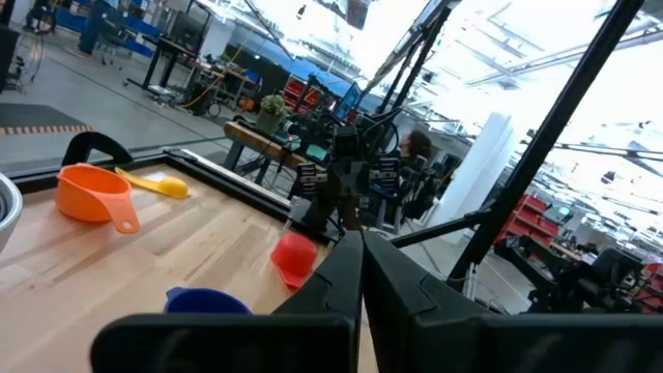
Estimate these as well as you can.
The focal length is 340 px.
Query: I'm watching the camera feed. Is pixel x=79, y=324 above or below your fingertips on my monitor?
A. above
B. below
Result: B. below
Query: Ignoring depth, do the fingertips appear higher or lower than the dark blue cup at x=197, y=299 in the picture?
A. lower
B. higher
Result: B. higher
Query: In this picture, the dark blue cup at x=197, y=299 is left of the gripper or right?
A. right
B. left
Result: B. left
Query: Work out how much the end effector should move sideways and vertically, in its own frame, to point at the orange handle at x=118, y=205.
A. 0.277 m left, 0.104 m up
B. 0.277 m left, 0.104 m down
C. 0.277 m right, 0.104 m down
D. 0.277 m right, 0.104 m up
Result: B. 0.277 m left, 0.104 m down
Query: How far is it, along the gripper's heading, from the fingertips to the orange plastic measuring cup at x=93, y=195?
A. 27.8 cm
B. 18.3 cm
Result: A. 27.8 cm
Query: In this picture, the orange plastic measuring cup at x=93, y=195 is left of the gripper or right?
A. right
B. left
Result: B. left
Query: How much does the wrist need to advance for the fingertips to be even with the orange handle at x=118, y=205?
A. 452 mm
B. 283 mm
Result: B. 283 mm
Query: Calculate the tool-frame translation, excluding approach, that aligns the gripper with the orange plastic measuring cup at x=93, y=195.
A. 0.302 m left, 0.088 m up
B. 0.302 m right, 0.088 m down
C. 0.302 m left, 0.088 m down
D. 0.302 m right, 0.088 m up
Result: C. 0.302 m left, 0.088 m down
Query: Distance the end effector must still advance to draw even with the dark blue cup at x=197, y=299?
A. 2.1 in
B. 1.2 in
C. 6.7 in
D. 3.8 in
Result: C. 6.7 in
